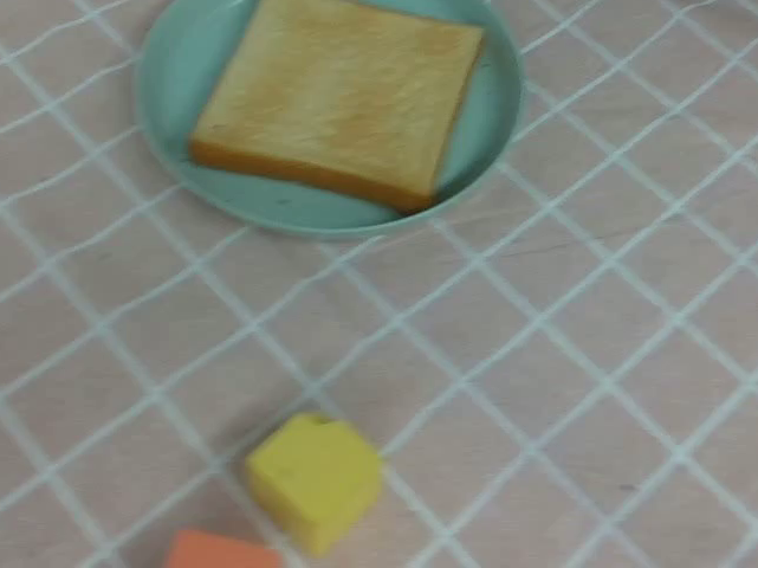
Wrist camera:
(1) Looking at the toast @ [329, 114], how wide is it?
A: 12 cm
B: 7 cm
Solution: A
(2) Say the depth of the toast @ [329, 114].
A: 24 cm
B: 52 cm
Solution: B
